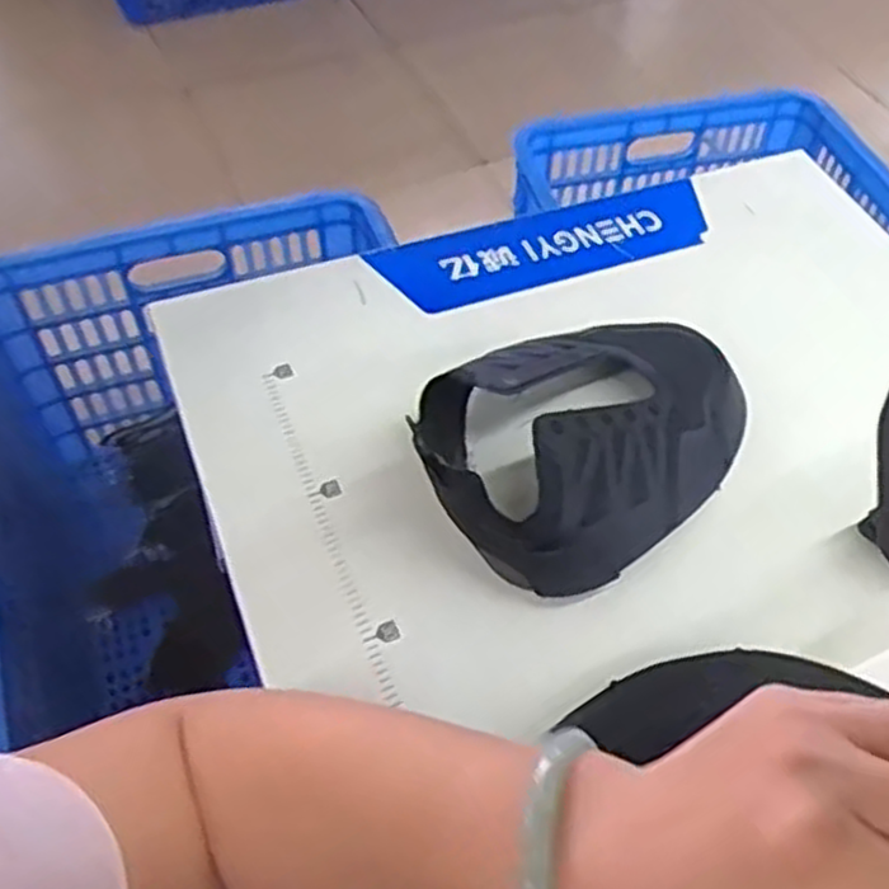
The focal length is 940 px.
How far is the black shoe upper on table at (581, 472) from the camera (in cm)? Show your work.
Endpoints: (410, 427), (746, 427)
Actual size ≈ 19.5 cm
Apparent size = 746 - 410 = 336 px
Depth = focal length · actual size / apparent size = 940 · 19.5 / 336 = 54.6 cm
